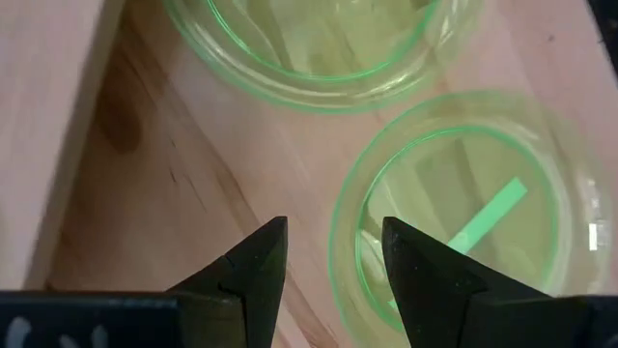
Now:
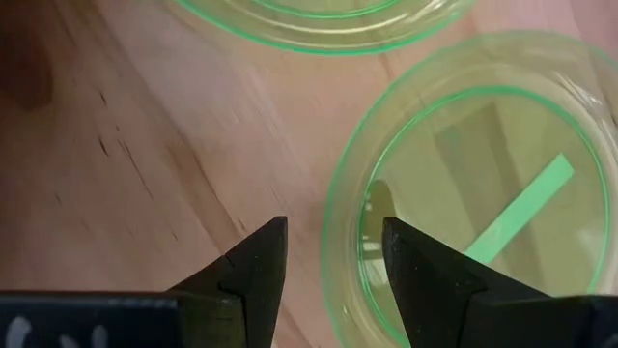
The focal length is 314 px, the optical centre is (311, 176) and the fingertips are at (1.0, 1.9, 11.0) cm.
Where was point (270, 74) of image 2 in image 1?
[292, 127]
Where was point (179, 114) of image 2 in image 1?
[226, 155]
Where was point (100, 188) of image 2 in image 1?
[170, 207]
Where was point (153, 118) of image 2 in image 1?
[208, 158]
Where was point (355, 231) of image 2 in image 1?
[355, 234]
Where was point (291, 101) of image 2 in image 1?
[307, 145]
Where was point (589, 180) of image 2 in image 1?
[539, 196]
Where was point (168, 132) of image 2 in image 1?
[218, 168]
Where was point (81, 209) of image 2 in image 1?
[157, 222]
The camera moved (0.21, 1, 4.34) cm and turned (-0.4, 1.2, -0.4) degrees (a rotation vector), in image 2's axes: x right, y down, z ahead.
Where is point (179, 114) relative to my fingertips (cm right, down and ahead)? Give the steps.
Match in image 1: (226, 155)
Lens distortion: small
Without the rotation = (226, 155) rotated by (0.4, -1.2, 0.4) degrees = (219, 152)
Shift in x = 219 − 179 = 40 px
Pixels from centre = 219 − 311 = -92 px
Depth = (focal length × move right − pixels from centre × move ahead) / shift = (314 × 0.21 − (-92) × 4.34) / 40 = (65.94 − (-399.28)) / 40 = 465.22 / 40 = 11.6 cm
Right of the camera = (x − centre x) × depth / focal length = (179 − 311) × 11.6 / 314 = -4.9 cm
Down from the camera = (y − centre y) × depth / focal length = (114 − 176) × 11.6 / 314 = -2.3 cm
Offset = (right, down, depth) − fingertips = (-4.9, -2.3, 11.6) − (1.0, 1.9, 11.0) = (-5.9, -4.2, 0.6) cm
If I closed now, would that point be between the fingertips? no
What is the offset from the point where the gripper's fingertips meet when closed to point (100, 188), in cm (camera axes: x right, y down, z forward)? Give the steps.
Match in image 1: (170, 207)
Lens distortion: small
Without the rotation = (170, 207) rotated by (0.4, -1.2, 0.4) degrees = (162, 204)
Shift in x = 162 − 100 = 62 px
Pixels from centre = 162 − 311 = -149 px
Depth = (focal length × move right − pixels from centre × move ahead) / shift = (314 × 0.21 − (-149) × 4.34) / 62 = (65.94 − (-646.66)) / 62 = 712.6 / 62 = 11.5 cm
Right of the camera = (x − centre x) × depth / focal length = (100 − 311) × 11.5 / 314 = -7.7 cm
Down from the camera = (y − centre y) × depth / focal length = (188 − 176) × 11.5 / 314 = 0.4 cm
Offset = (right, down, depth) − fingertips = (-7.7, 0.4, 11.5) − (1.0, 1.9, 11.0) = (-8.7, -1.5, 0.5) cm
If I closed now, would that point be between the fingertips? no
